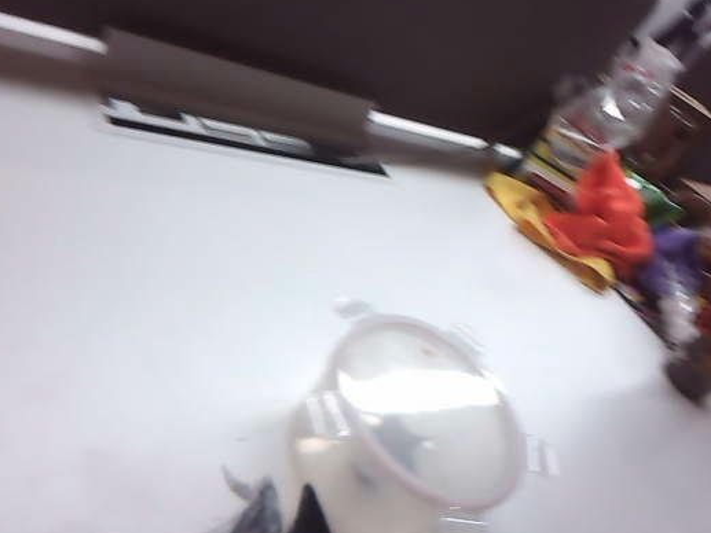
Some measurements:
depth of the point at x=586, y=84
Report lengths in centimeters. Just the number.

101.8

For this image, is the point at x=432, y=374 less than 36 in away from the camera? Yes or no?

Yes.

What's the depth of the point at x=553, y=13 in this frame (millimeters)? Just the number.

865

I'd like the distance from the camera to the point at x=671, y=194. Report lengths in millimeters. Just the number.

1130

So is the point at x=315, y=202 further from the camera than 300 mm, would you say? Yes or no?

Yes.

